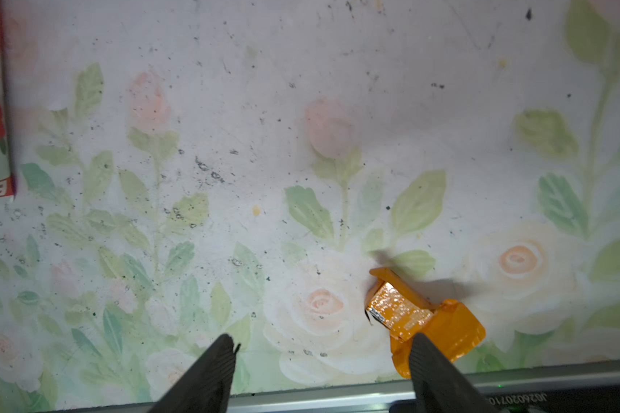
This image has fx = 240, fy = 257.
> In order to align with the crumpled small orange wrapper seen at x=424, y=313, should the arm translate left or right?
Going by the photo, right.
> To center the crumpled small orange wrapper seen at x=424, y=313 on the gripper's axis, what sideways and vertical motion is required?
You'd move 8 cm to the right and 6 cm down.
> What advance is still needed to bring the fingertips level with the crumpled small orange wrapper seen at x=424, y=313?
That'd be 6 cm.
